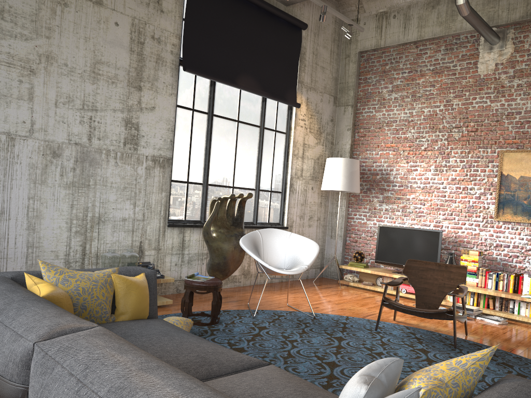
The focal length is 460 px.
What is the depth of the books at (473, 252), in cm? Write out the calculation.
Opposite edges: (461, 251), (483, 254)
Actual size ~ 33.5 cm
Size in pixels = sqrt((483 - 461)**2 + (254 - 251)**2) = 22 px
Depth = focal length * actual size / size in pixels = 460 * 33.5 / 22 = 700.5 cm
